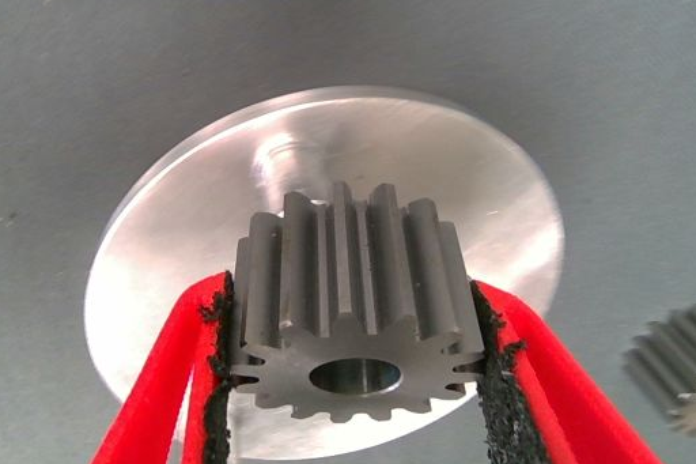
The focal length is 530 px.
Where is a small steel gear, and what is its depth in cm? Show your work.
Position in the image: (676, 361)
Opposite edges: (676, 312), (676, 429)
Apparent span = 429 - 312 = 117 px
True span ~ 3.9 cm
Depth = focal length * true span / apparent span = 530 * 3.9 / 117 = 17.7 cm
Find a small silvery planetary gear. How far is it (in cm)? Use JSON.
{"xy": [355, 320], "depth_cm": 7.6}
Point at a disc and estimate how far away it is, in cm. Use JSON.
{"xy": [174, 230], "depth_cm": 12.7}
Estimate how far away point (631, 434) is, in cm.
6.3
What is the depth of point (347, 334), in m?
0.08
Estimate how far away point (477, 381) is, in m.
0.09
